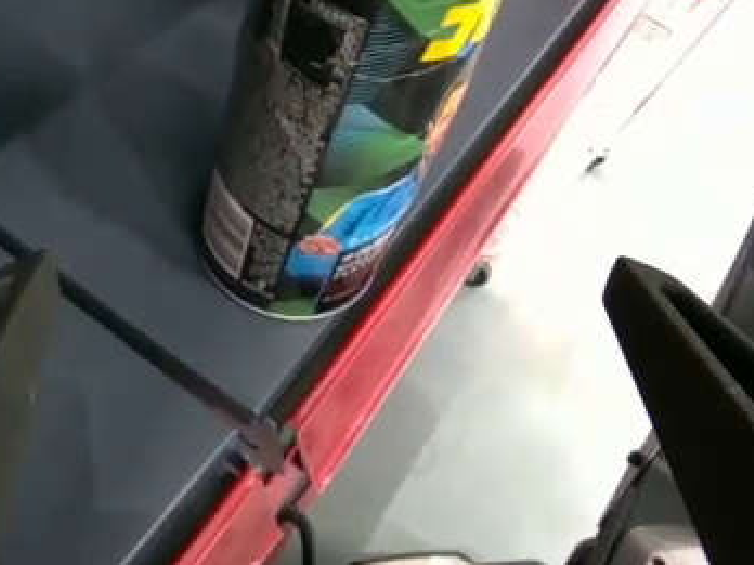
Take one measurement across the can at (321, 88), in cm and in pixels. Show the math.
Actual size: about 5.6 cm
Edges: (237, 62), (446, 127)
Size in pixels = sqrt((446 - 237)^2 + (127 - 62)^2) = 219 px
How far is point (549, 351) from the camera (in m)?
1.420
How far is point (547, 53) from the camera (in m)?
0.352
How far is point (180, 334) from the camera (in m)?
0.238
